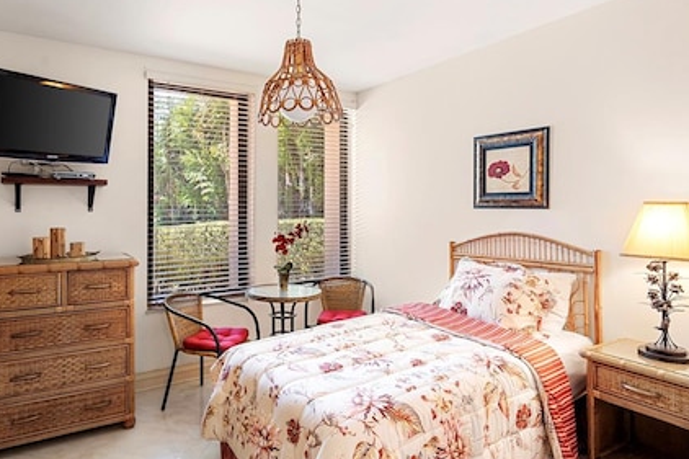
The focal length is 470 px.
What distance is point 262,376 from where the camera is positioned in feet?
7.03

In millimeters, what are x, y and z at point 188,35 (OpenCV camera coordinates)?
(-1086, -1330, 3115)

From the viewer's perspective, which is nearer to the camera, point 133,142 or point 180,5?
point 180,5

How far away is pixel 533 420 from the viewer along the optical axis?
2.37 m

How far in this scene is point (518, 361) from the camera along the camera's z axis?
247 cm

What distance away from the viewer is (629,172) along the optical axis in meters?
2.95

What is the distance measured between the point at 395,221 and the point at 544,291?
1.61m

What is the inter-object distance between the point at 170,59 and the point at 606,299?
345cm

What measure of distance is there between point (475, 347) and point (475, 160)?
1627 mm

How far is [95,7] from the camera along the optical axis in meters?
2.61

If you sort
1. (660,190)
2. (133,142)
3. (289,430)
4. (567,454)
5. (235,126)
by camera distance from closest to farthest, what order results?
(289,430) < (567,454) < (660,190) < (133,142) < (235,126)

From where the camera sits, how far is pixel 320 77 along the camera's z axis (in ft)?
8.19

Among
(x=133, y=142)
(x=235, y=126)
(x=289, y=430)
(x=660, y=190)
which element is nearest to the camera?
(x=289, y=430)

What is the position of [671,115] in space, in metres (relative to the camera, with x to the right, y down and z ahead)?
(1.71, -0.60, 2.79)

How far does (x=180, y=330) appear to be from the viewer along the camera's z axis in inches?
129

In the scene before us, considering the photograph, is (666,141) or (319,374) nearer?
(319,374)

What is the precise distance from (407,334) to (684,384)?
1.24m

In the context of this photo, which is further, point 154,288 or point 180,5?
point 154,288

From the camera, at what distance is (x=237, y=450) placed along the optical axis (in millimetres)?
2179

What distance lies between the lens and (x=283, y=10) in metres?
2.83

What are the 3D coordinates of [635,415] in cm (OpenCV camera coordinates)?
(160, 106, 285)

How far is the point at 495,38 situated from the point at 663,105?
1.16 m

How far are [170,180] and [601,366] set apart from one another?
10.2 feet
